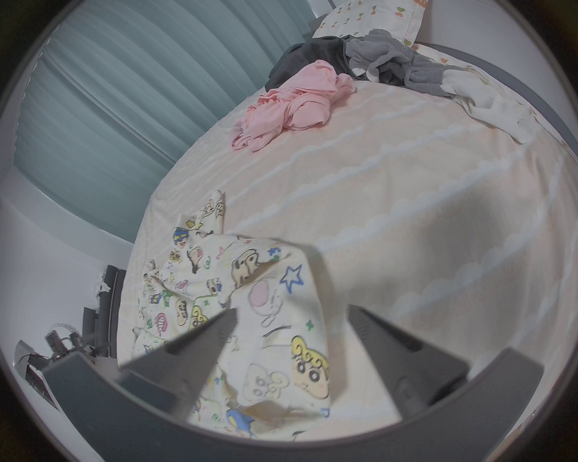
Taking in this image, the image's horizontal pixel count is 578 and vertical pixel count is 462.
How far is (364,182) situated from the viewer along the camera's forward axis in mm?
158

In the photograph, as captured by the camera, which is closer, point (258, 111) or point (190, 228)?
point (258, 111)

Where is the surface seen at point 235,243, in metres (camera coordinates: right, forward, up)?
(-0.068, 0.194, -0.015)

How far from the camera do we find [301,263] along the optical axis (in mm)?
131

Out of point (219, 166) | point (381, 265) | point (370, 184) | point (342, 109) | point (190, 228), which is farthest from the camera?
point (219, 166)

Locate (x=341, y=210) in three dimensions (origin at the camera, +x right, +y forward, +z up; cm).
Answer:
(5.6, 15.9, 2.2)

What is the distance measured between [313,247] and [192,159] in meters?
0.852

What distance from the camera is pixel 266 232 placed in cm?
20.1

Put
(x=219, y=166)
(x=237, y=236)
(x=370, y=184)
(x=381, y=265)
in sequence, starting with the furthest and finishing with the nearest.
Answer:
(x=219, y=166) → (x=237, y=236) → (x=370, y=184) → (x=381, y=265)

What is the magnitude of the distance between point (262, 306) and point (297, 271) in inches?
2.13

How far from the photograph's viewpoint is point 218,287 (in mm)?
176

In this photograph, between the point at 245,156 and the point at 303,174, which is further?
the point at 245,156

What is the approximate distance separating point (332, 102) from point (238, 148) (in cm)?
25.8

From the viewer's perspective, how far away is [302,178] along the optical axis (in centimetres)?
20.8

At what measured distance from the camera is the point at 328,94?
218 mm

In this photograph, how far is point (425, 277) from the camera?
0.312 ft

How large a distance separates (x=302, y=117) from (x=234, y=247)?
25.1 centimetres

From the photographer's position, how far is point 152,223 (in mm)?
635

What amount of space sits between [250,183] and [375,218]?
0.216 m

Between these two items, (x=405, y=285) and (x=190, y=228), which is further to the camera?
(x=190, y=228)

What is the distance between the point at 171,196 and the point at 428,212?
0.848m

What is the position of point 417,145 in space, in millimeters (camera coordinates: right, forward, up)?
(155, 137, 103)

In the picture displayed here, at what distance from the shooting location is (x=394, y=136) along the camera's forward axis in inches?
6.26
